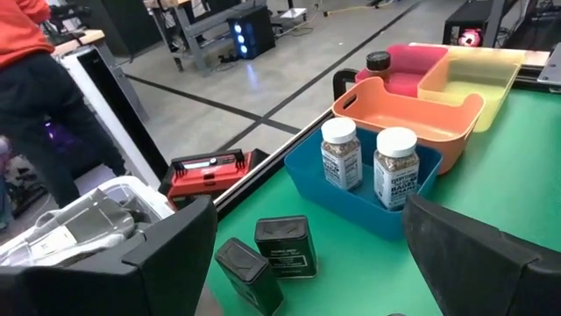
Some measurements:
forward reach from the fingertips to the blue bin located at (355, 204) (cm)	21.6
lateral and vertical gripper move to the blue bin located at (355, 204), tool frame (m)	right by 0.079 / down by 0.117
